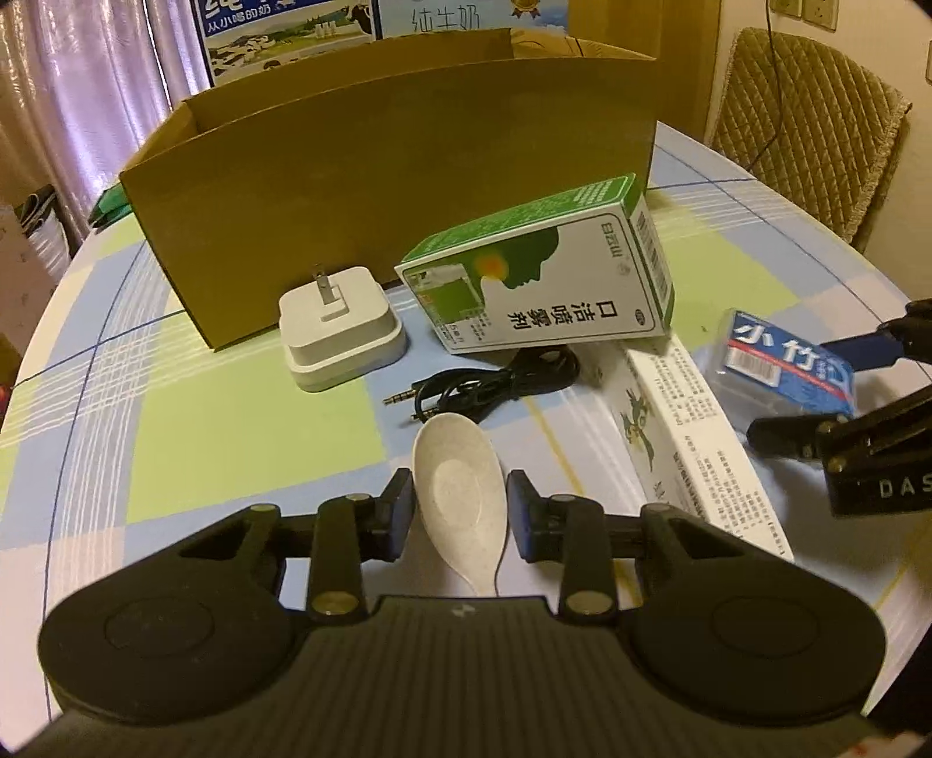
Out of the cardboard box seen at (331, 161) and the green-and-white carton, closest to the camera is the green-and-white carton.
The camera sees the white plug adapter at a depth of 204 millimetres.
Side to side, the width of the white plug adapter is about 57 millimetres.
